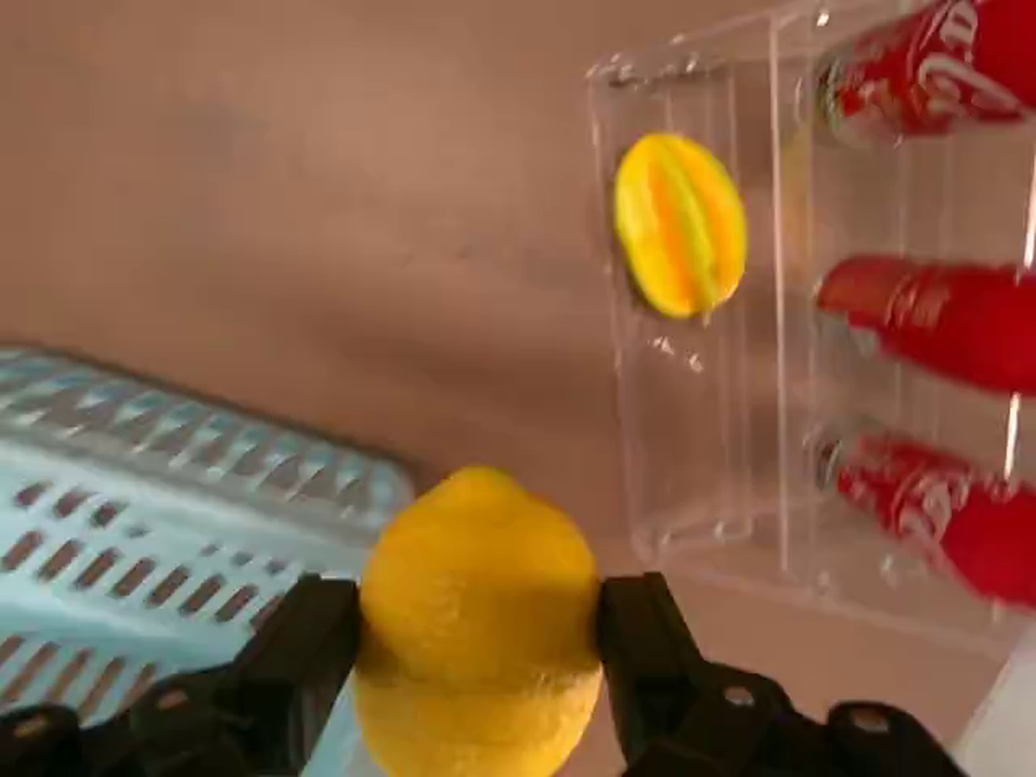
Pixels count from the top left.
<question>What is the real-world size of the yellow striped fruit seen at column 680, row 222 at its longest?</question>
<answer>It's about 10.2 centimeters long.</answer>
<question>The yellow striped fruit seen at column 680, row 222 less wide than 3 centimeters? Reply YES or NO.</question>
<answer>NO</answer>
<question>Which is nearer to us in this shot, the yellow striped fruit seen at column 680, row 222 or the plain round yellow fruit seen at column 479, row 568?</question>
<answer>The plain round yellow fruit, it seems.</answer>
